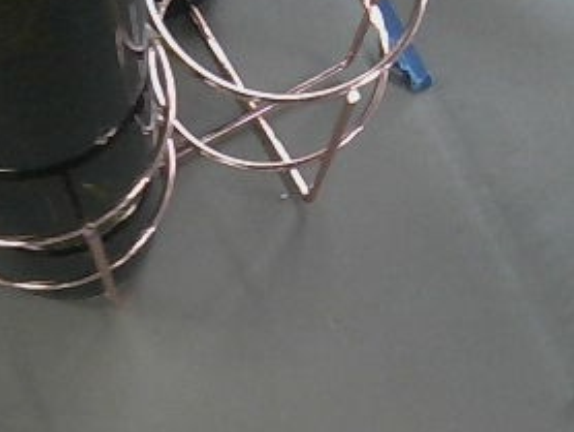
What is the distance between the camera and point (302, 71), in centimeters? No need to be exact. 42 cm.
In three-dimensional space, how far apart are point (219, 313) and point (399, 395), in centimeters? No need to be exact. 8 cm.
What depth does the camera see point (465, 91) at, in centimeters? No need to be exact. 42 cm.
checking depth order, point (451, 85) or point (141, 203) nearer the camera? Point (141, 203).
Give the depth of point (399, 395) relative to the camera. (Unit: centimeters) No need to be exact. 38 cm.
Where along the depth axis is point (135, 278), counting from the camera, in centimeters? No need to be exact. 38 cm.
What distance is there between point (451, 85) and point (302, 71), in centimeters? No need to be exact. 6 cm.
